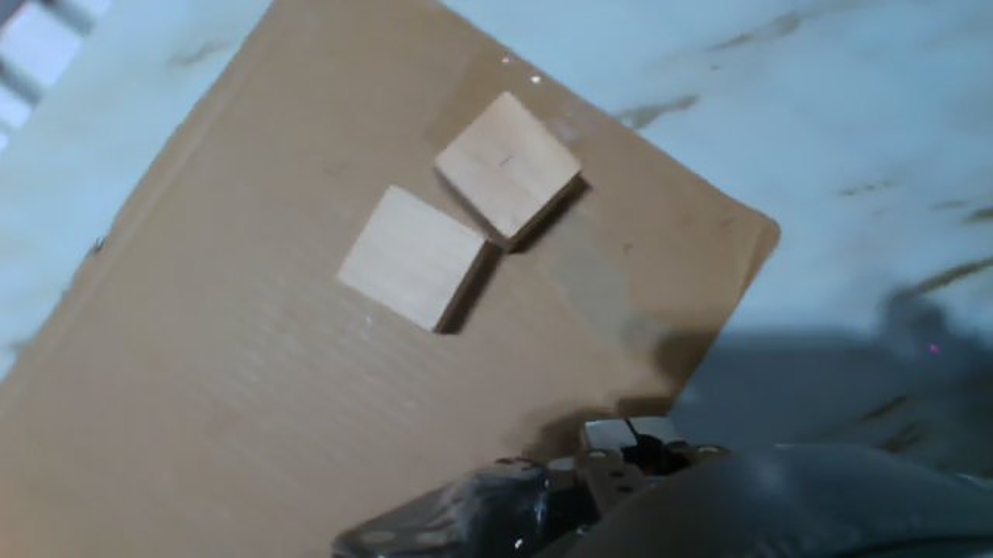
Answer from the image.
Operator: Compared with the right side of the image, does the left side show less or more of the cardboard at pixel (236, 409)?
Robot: more
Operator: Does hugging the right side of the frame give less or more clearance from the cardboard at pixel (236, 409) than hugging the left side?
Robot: more
